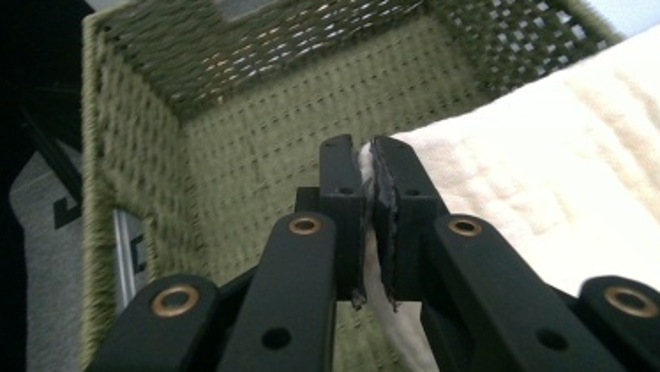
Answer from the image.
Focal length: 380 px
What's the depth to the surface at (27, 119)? The surface at (27, 119) sits about 103.3 cm away.
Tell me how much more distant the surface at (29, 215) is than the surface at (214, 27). Around 85.5 cm deeper.
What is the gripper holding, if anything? A white cloth
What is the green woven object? It is a basket with woven sides.
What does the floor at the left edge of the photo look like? It is a dark grey surface that looks like carpet.
